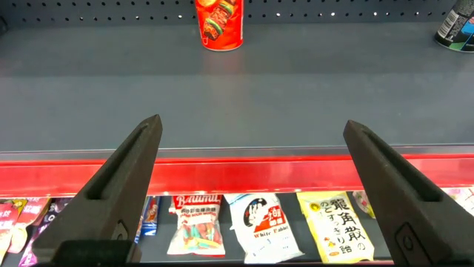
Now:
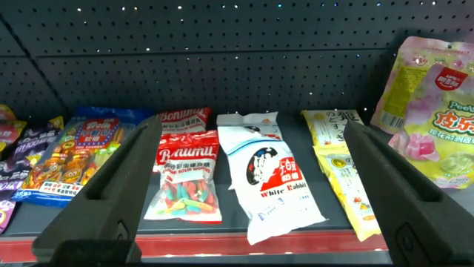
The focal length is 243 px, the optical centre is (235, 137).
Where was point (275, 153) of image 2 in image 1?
[265, 203]
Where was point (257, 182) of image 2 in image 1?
[251, 224]
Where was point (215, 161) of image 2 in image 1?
[219, 206]
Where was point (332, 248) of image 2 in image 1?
out of view
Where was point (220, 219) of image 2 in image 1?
[223, 253]
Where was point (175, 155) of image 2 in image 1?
[188, 201]
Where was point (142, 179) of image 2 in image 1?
on the gripper
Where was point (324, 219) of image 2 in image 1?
[301, 253]
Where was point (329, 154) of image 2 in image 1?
[308, 198]
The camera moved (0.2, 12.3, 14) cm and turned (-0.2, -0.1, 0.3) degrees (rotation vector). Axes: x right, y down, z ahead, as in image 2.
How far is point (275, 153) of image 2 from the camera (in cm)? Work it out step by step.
Same point in image 1: (265, 203)
Lens distortion: small
Without the rotation = (265, 203) rotated by (0.2, 0.1, -0.3) degrees = (266, 202)
Disparity in y = 202 − 153 = 49 px
Pixels from centre = 202 − 137 = 65 px
Depth = (focal length × move down − pixels from centre × move ahead) / disparity = (243 × 12.3 − 65 × 14) / 49 = (2988.9 − 910) / 49 = 2078.9 / 49 = 42.4 cm
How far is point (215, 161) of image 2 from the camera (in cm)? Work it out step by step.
Same point in image 1: (219, 206)
Lens distortion: small
Without the rotation = (219, 206) rotated by (0.2, 0.1, -0.3) degrees = (220, 205)
Disparity in y = 205 − 161 = 44 px
Pixels from centre = 205 − 137 = 68 px
Depth = (focal length × move down − pixels from centre × move ahead) / disparity = (243 × 12.3 − 68 × 14) / 44 = (2988.9 − 952) / 44 = 2036.9 / 44 = 46.3 cm
